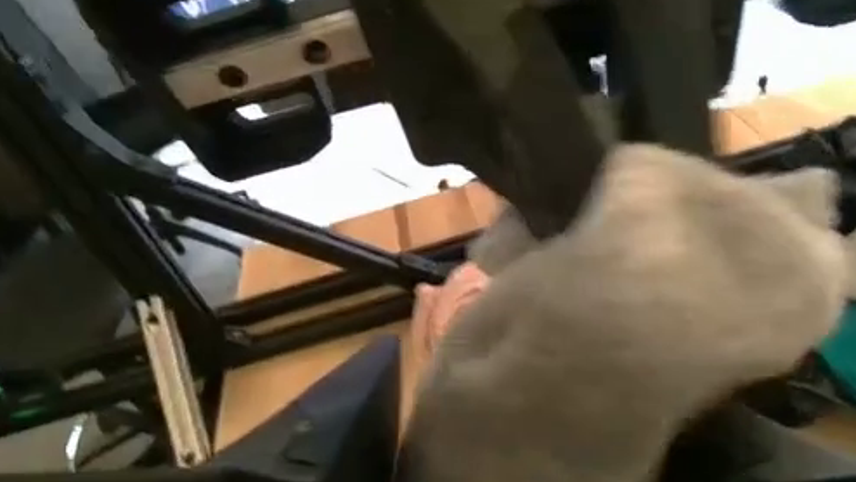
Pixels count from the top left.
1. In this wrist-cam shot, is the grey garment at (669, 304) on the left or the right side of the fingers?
right
